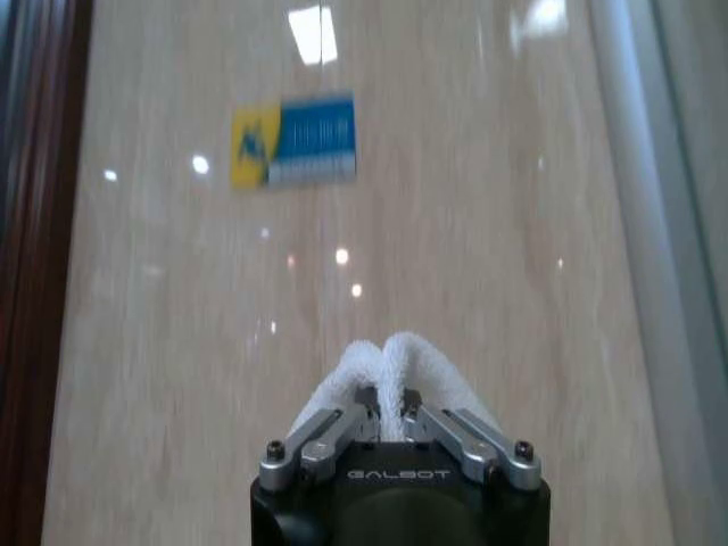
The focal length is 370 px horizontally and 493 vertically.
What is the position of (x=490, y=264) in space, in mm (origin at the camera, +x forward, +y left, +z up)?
(311, -105, 8)

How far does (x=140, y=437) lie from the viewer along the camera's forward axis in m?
0.311

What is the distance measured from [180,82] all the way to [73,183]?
128 mm

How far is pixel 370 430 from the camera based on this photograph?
0.169 m

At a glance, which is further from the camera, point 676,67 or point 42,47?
point 42,47

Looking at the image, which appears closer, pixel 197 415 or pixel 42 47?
pixel 197 415

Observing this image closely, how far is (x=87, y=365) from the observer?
327 mm

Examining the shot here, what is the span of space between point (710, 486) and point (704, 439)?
2.3 cm

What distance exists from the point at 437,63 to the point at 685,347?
0.269 metres

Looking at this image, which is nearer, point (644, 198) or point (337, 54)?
point (644, 198)

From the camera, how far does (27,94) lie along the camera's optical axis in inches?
14.38

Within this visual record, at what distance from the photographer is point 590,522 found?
0.890 feet

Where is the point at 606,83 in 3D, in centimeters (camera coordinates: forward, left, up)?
(33.0, -21.8, 13.3)

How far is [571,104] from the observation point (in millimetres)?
330

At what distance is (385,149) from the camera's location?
0.337 metres

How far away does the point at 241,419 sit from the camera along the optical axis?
30.6 cm

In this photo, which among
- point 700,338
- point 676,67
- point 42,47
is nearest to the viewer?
point 700,338

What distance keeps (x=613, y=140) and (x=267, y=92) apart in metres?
0.323

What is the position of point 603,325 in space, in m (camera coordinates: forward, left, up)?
(0.295, -0.192, -0.030)

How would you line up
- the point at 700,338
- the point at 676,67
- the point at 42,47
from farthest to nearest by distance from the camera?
1. the point at 42,47
2. the point at 676,67
3. the point at 700,338

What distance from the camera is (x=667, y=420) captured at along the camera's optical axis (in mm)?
276

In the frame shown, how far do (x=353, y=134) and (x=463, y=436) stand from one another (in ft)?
0.832

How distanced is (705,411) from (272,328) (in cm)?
32.9
